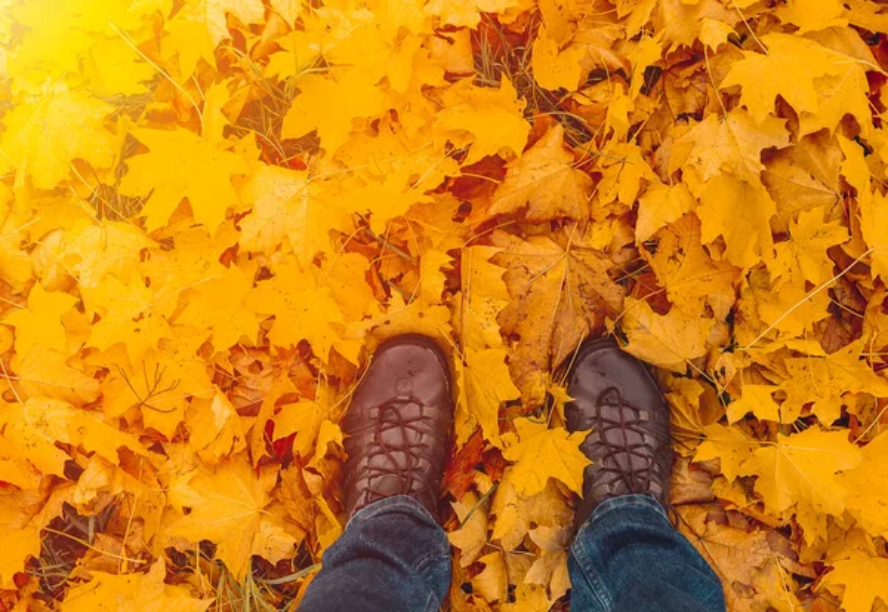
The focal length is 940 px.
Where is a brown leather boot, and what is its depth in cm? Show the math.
Pixel: (398, 426)
Edges: (382, 498), (418, 335)
Apparent size = √((418 − 382)² + (498 − 335)²) = 167 px
Real size ≈ 18.2 cm
Depth = focal length × real size ÷ apparent size = 940 × 18.2 ÷ 167 = 102.4 cm
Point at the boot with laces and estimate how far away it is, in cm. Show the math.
Pixel: (617, 426)
Edges: (603, 340), (629, 494)
Apparent size = √((629 − 603)² + (494 − 340)²) = 156 px
Real size ≈ 16.8 cm
Depth = focal length × real size ÷ apparent size = 940 × 16.8 ÷ 156 = 101.2 cm
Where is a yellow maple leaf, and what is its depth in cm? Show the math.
Pixel: (551, 301)
Edges: (532, 403), (567, 230)
Apparent size = √((567 − 532)² + (403 − 230)²) = 177 px
Real size ≈ 18.2 cm
Depth = focal length × real size ÷ apparent size = 940 × 18.2 ÷ 177 = 96.7 cm
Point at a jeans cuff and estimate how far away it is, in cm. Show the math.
Pixel: (392, 506)
Edges: (352, 514), (424, 507)
Apparent size = √((424 − 352)² + (514 − 507)²) = 72 px
Real size ≈ 7.5 cm
Depth = focal length × real size ÷ apparent size = 940 × 7.5 ÷ 72 = 97.9 cm
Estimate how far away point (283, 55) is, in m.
0.920
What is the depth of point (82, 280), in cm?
94.6
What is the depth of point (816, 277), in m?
0.910
